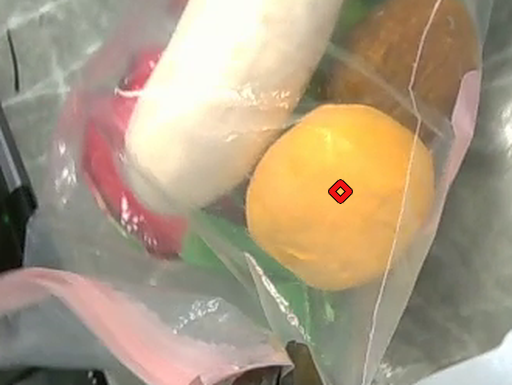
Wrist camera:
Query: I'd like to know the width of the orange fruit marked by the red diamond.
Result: ~5.5 centimeters
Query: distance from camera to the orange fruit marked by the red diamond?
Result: ~19.2 centimeters
